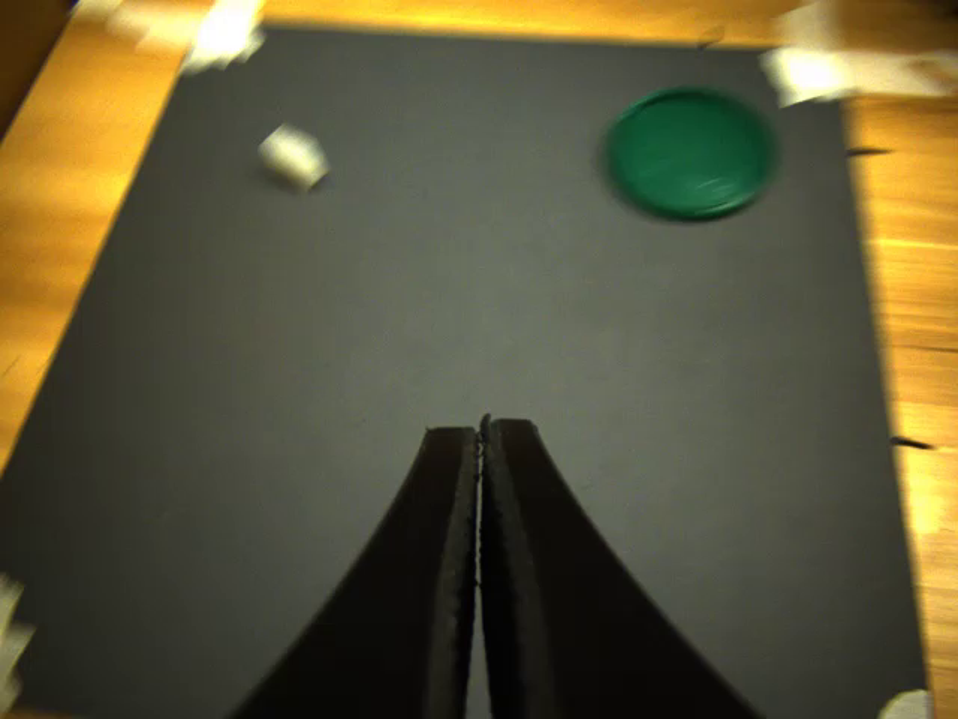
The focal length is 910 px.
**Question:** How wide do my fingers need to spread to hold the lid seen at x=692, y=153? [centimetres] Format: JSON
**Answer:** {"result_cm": 8.6}

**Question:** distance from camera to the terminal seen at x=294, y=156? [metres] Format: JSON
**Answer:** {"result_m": 0.482}

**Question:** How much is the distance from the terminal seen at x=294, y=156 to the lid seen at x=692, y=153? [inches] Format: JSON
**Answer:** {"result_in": 8.2}

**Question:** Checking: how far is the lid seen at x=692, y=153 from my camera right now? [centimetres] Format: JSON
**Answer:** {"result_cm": 46.6}

